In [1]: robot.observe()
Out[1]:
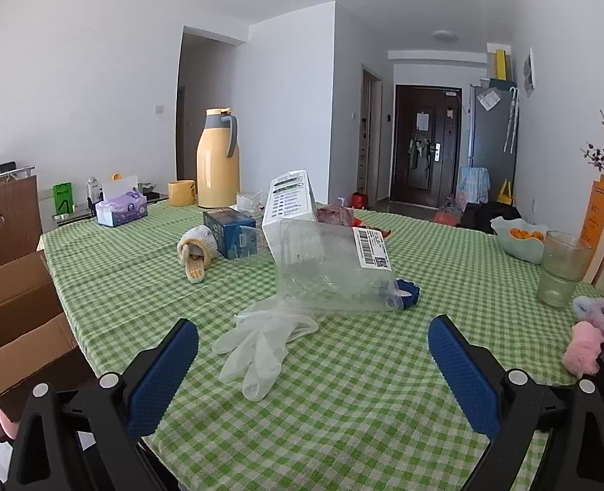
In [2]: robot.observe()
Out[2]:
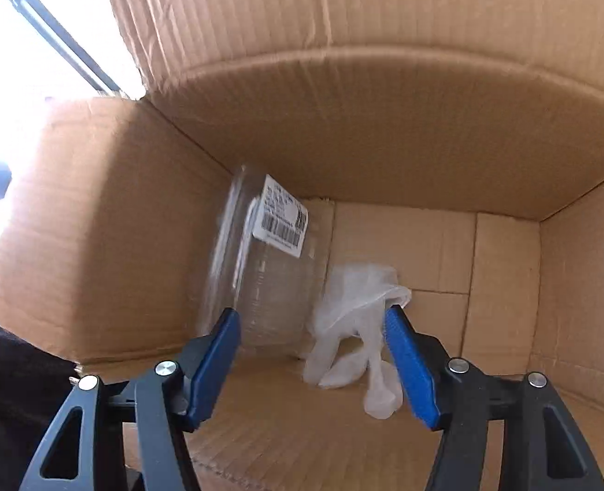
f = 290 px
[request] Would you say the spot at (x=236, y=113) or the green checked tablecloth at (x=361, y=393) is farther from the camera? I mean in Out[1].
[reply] The spot at (x=236, y=113).
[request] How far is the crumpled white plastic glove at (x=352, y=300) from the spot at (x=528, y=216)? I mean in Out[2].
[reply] ~0.173 m.
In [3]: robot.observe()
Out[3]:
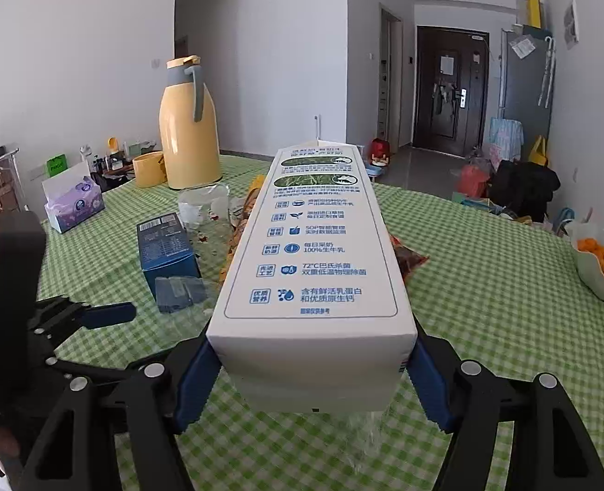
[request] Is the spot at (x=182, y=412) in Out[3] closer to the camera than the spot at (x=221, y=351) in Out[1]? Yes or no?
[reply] Yes.
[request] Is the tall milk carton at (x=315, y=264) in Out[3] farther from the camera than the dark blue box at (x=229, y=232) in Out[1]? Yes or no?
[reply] No.
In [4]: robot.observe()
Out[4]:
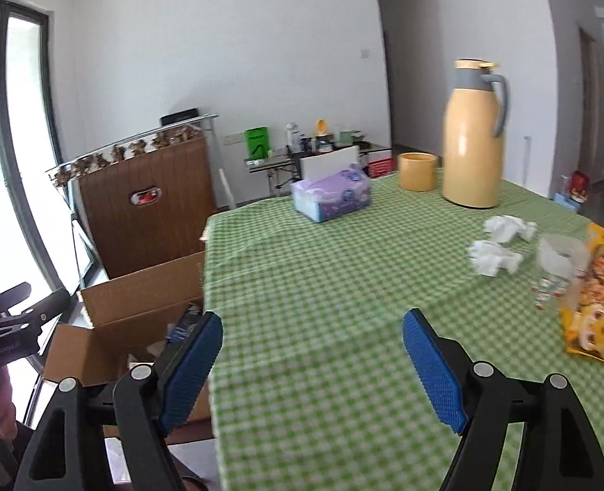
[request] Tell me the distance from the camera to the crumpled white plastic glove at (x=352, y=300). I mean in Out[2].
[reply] ~0.222 m.
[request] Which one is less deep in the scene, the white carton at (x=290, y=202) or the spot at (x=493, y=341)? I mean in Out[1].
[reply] The spot at (x=493, y=341).
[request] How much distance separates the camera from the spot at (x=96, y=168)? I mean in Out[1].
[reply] ~2.110 m.
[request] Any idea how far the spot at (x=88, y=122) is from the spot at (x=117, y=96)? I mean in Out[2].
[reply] ~0.023 m.
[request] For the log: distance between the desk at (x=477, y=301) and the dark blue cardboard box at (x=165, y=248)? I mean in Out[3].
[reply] ~0.353 m.
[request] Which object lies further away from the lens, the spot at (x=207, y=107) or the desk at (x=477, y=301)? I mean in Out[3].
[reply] The spot at (x=207, y=107).
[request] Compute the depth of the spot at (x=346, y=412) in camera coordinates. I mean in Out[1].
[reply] ~0.193 m.
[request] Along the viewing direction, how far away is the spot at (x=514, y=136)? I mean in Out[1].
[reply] ~2.177 m.
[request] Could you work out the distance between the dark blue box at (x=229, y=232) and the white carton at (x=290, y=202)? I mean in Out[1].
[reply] ~0.126 m.
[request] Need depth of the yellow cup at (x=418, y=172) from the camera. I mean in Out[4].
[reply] ~0.606 m.
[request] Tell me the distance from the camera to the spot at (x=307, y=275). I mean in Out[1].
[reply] ~0.298 m.
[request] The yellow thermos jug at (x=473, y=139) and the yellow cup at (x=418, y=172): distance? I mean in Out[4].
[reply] ~0.169 m.
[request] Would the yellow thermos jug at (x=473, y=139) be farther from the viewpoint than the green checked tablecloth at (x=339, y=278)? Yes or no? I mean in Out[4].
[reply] Yes.
